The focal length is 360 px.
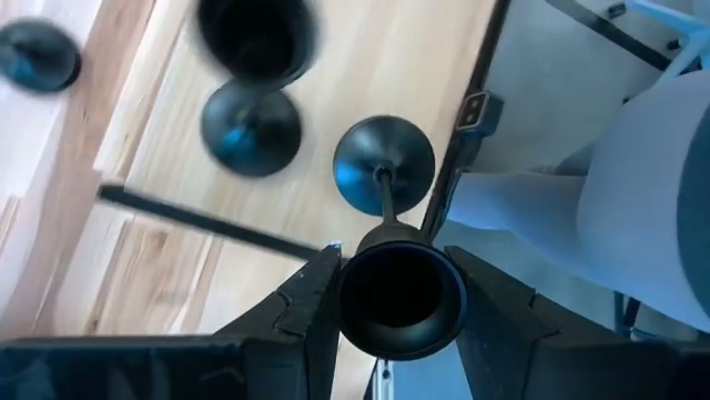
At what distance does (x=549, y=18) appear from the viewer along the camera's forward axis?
1579 mm

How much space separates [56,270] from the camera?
357 mm

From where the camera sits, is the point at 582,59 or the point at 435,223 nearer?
the point at 435,223

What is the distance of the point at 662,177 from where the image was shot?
51.2 cm

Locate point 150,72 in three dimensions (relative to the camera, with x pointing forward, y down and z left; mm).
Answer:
(371, -136, 216)

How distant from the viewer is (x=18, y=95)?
0.34 meters

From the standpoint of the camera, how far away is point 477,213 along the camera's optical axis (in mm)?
975

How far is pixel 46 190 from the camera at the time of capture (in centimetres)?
35.1

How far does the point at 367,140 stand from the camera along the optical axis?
0.23 m

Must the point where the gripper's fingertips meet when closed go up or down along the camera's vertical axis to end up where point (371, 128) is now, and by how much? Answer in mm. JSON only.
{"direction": "up", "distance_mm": 67}

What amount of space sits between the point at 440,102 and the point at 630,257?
1.612ft

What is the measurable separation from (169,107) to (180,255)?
19.9 cm

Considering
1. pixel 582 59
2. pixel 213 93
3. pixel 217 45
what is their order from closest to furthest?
pixel 217 45, pixel 213 93, pixel 582 59

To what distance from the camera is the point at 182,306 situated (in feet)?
1.28

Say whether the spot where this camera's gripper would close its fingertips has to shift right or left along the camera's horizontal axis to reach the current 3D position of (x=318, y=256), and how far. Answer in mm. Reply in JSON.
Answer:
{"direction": "left", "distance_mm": 20}

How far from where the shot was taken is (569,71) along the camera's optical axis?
161.0 centimetres

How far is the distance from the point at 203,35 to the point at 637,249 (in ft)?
2.21

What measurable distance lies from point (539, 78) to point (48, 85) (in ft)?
5.59

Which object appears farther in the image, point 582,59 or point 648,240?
point 582,59

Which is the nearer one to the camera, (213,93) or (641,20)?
(213,93)

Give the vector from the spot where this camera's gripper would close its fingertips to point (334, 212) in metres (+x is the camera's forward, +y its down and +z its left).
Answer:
(0.166, -0.012, 0.028)

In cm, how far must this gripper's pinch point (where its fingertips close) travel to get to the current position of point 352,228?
17.1

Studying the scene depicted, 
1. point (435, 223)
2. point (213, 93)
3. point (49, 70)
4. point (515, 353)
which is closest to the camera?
point (515, 353)

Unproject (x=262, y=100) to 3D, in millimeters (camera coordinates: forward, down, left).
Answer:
(244, -70, 64)

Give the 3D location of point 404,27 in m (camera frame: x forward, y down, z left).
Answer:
(0.285, -0.140, -0.038)

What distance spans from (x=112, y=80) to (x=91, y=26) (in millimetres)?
55

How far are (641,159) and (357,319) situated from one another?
0.65 metres
